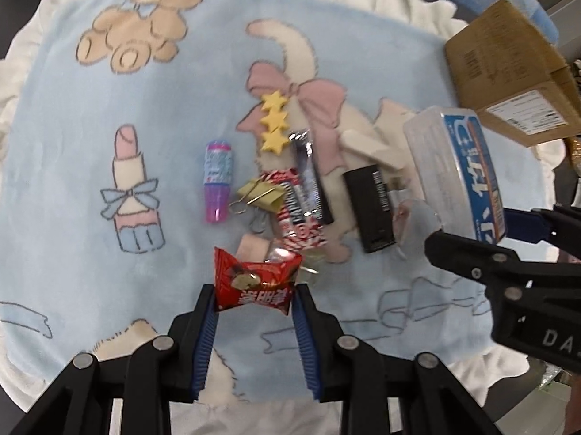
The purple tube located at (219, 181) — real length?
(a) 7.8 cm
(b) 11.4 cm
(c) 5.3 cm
c
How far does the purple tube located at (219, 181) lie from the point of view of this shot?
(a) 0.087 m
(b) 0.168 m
b
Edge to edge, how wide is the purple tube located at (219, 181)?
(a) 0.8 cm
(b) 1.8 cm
b
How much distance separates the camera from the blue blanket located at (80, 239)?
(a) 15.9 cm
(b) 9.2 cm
a
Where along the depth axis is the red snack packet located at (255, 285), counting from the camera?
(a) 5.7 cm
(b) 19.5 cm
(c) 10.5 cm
c
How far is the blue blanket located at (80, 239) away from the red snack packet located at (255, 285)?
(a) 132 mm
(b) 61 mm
a
